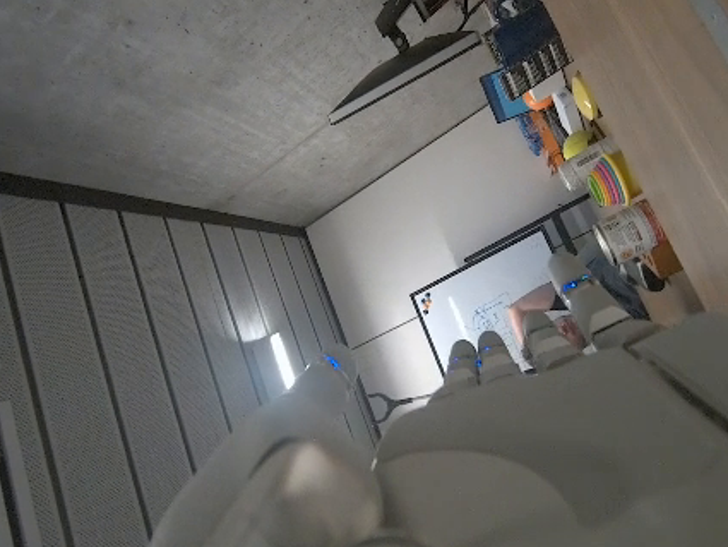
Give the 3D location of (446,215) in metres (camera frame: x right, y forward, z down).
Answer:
(0.517, 2.310, -0.330)

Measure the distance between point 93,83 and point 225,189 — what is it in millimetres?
783

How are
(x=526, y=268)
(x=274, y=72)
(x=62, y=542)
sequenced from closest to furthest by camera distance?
(x=62, y=542) → (x=274, y=72) → (x=526, y=268)

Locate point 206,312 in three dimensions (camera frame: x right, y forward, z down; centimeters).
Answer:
(-70.9, 181.9, 16.7)

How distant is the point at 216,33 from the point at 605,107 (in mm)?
1176

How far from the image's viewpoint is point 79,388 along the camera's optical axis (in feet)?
4.199

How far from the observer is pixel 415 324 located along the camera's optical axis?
7.948 feet

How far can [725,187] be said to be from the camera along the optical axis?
0.239 m

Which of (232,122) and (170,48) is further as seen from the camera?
(232,122)

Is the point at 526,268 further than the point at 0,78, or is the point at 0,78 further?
the point at 526,268

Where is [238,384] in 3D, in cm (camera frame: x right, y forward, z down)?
(-56.6, 181.4, 47.4)

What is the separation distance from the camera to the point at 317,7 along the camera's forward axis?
4.098 ft

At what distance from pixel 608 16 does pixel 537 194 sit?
1.926 m

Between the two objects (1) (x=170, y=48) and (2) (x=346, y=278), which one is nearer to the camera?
(1) (x=170, y=48)

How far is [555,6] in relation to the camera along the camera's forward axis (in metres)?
0.419

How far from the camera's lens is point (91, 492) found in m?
1.182

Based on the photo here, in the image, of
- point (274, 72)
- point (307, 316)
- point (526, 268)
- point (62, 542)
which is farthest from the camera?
point (307, 316)

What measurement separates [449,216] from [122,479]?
6.175 feet

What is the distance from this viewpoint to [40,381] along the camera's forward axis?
1.205 m

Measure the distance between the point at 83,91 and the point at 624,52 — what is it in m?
1.427

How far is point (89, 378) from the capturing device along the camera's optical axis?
4.308ft

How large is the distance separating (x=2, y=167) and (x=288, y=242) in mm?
1393

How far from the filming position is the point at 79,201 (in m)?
1.528
